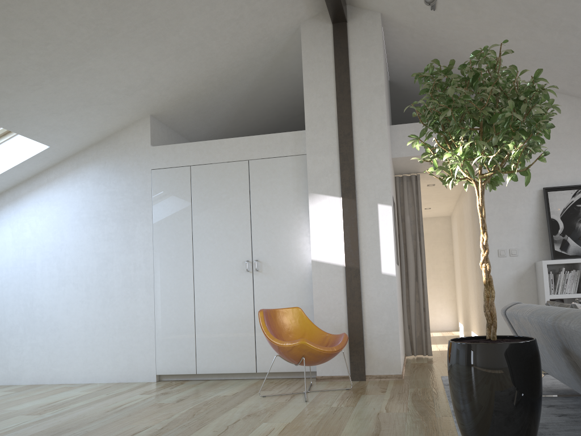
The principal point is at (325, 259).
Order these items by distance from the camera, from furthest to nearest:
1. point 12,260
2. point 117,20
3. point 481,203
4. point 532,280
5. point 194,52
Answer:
point 12,260 > point 532,280 > point 194,52 > point 117,20 > point 481,203

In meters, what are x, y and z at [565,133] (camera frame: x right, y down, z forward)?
(2.52, -1.33, 5.30)

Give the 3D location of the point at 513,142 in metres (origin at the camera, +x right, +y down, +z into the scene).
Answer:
(0.86, -0.54, 2.31)

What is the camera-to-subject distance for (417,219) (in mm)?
6343

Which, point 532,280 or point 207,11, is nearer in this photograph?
point 207,11

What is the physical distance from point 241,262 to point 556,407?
315cm

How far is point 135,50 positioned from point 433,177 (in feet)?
12.8

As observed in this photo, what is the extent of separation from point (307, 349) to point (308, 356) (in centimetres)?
8

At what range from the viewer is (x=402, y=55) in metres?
5.67

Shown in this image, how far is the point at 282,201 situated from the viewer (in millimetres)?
5120

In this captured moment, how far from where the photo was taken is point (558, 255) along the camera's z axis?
5.10 meters

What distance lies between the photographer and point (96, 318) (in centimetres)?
540

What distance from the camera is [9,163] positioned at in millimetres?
5294

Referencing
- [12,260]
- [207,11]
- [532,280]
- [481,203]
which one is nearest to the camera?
[481,203]

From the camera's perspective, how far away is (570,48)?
446 centimetres

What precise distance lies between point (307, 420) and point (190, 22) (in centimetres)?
344

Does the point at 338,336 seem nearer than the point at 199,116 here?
Yes

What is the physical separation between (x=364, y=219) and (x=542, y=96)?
2.43 metres

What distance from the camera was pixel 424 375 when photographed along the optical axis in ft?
15.9

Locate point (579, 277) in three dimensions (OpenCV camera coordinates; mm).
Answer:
(2490, 177, 4931)

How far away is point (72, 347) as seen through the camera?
5.42m

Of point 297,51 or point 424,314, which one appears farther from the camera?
point 424,314

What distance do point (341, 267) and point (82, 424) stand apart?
8.21 ft
